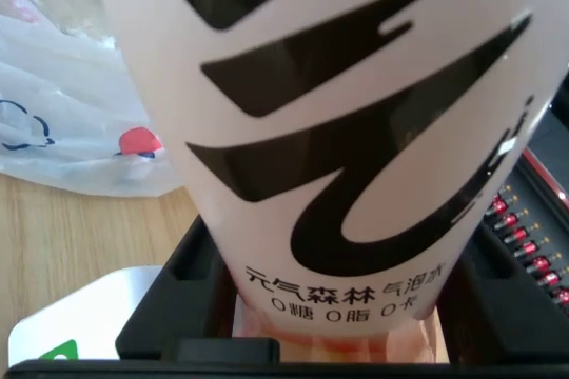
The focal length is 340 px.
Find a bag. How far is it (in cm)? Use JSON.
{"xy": [61, 135], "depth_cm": 16.8}
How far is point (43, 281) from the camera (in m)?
0.143
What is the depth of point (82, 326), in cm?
10.2
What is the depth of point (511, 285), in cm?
7.7
